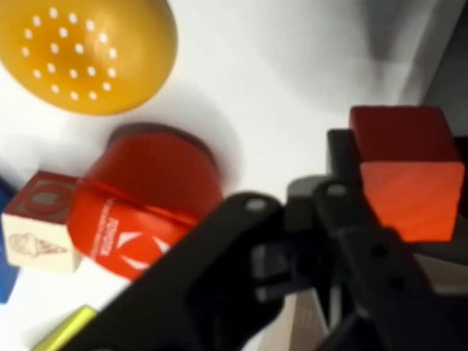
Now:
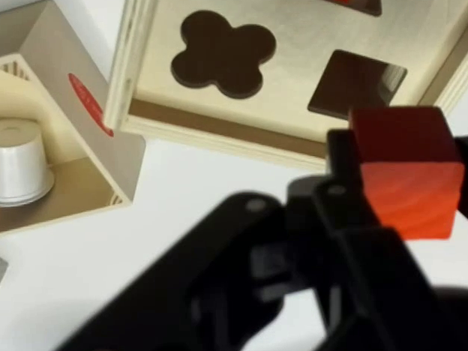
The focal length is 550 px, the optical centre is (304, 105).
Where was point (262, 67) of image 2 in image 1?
out of view
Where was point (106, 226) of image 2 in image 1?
out of view
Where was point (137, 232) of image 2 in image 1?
out of view
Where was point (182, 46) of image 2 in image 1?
out of view
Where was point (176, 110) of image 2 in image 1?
out of view
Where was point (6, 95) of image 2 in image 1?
out of view
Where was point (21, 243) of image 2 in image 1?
out of view
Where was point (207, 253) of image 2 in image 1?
on the gripper
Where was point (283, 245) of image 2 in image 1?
on the gripper
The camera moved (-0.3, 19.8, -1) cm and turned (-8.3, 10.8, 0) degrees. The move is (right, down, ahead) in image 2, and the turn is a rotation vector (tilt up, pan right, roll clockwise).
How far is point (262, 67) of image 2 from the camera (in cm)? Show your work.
In image 1: out of view, so can't triangulate
Depth ≈ 22.7 cm
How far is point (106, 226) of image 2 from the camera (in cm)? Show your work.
In image 1: out of view, so can't triangulate
Depth ≈ 47.8 cm
